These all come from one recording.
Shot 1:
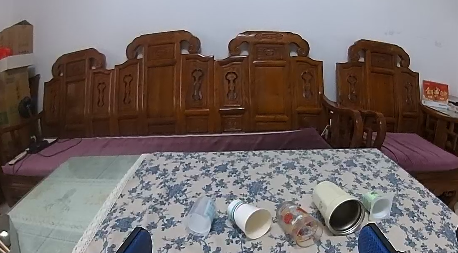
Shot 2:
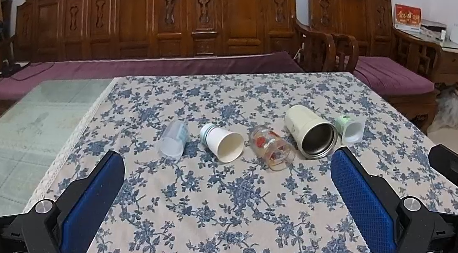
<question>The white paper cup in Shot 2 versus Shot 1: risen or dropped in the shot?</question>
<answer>risen</answer>
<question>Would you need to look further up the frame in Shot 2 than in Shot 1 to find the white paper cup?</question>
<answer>yes</answer>
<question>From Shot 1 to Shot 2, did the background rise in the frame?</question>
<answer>yes</answer>
